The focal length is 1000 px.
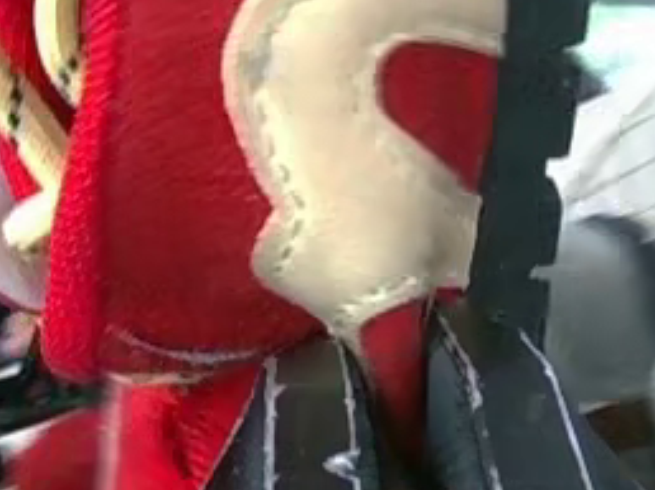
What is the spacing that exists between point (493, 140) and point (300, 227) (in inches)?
0.99

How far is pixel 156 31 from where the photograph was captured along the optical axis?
0.283 feet

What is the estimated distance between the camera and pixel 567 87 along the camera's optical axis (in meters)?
0.108

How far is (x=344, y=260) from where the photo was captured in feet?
0.302

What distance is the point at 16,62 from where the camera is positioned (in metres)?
0.102

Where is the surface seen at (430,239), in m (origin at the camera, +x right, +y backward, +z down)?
(0.010, -0.097, 0.000)

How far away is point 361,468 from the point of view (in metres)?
0.071

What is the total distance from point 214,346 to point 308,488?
2.5 centimetres

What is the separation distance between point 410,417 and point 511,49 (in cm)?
3.9

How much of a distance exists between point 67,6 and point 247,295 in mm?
31

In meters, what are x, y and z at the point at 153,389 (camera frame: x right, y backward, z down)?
(-0.018, -0.101, 0.015)

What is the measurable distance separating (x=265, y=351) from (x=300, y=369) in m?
0.010

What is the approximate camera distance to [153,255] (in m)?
0.088

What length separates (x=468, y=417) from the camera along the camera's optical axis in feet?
0.246

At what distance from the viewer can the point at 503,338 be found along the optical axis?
0.281 ft

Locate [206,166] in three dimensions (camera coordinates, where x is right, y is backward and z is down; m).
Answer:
(-0.011, -0.088, -0.007)

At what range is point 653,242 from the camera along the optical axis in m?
0.216
